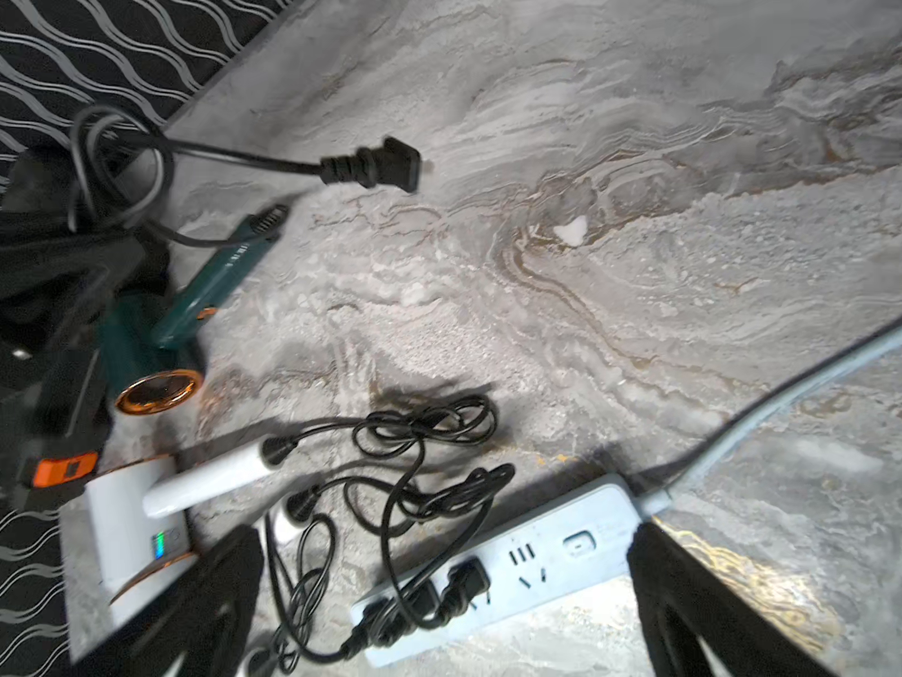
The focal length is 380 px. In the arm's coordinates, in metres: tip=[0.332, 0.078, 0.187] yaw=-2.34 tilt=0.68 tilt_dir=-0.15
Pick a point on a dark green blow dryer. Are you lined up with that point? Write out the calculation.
Dark green blow dryer: at (176, 317)
Spot straight below the gripper: (564, 432)
Error right in the image ≈ -0.374 m
Error up in the image ≈ 0.085 m
Image right, in the arm's axes = (cos(yaw), sin(yaw)) = (cos(-2.34), sin(-2.34)) = (-0.696, -0.718)
Image up, in the arm's axes = (-sin(yaw), cos(yaw)) = (0.718, -0.696)
Move = error right · image right + error up · image up = -0.374 · (-0.696, -0.718) + 0.085 · (0.718, -0.696) = (0.321, 0.209) m
Goal = tip + move = (0.332, 0.078) + (0.321, 0.209) = (0.653, 0.287) m
Distance to move = √(0.321² + 0.209²) = 0.383 m
Lined up (within 0.02 m)? 0.383 ≥ 0.02, so no
